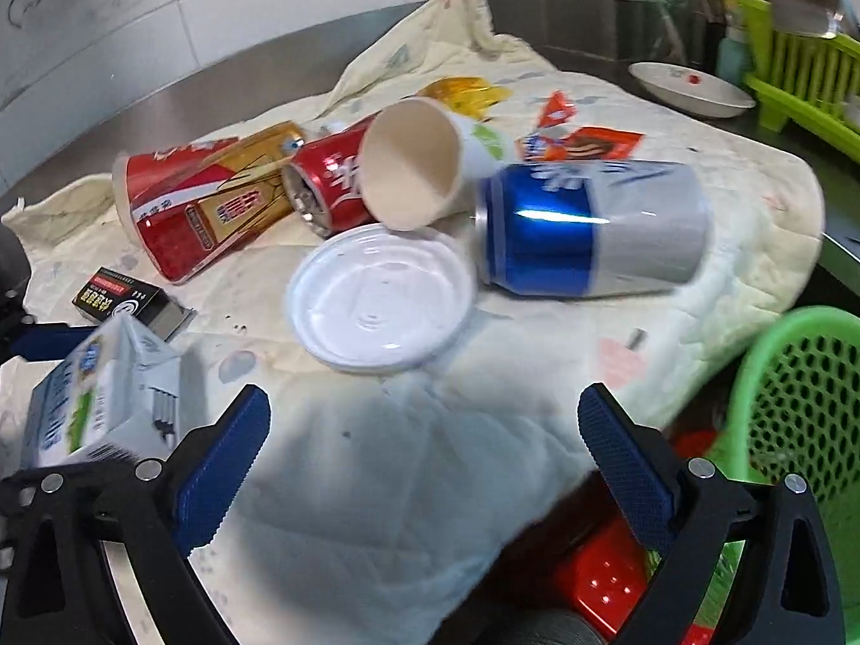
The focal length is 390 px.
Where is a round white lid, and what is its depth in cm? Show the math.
Pixel: (377, 297)
Edges: (286, 295), (473, 302)
Span in pixels = sqrt((473 - 286)^2 + (302 - 295)^2) = 187 px
Actual span ≈ 9.6 cm
Depth = focal length * actual span / span in pixels = 390 * 9.6 / 187 = 20.0 cm
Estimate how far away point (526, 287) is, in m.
0.179
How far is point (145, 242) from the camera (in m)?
0.209
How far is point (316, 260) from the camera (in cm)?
21.3
